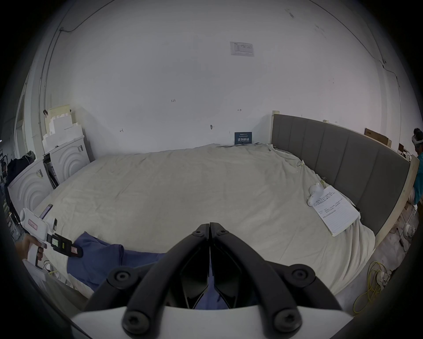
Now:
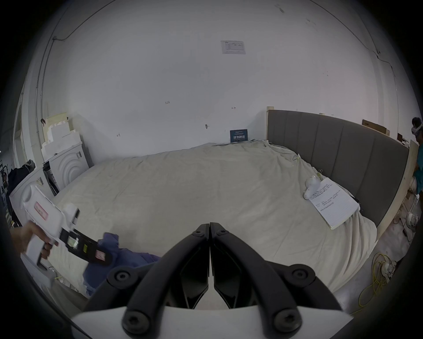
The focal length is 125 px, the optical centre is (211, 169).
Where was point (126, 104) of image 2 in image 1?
[131, 100]
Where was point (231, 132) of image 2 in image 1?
[236, 134]
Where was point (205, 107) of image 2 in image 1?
[211, 108]
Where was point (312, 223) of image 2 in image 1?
[315, 229]
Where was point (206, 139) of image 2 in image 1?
[210, 140]
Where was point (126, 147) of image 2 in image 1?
[128, 143]
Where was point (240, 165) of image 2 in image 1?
[245, 168]
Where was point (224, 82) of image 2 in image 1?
[231, 84]
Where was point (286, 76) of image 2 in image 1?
[293, 82]
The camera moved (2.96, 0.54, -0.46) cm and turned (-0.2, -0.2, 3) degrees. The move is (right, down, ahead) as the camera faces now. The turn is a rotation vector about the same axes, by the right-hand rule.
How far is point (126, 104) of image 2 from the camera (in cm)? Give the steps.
In image 1: (131, 100)
Lens distortion: too large to triangulate
Estimated depth: about 98.0 cm
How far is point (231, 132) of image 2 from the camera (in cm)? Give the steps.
In image 1: (236, 134)
Lens distortion: small
Without the rotation = (236, 134) rotated by (0.2, 0.2, -3) degrees = (235, 132)
Parallax in x = 235 - 231 = 4 px, too small to triangulate
Estimated depth: about 119.0 cm
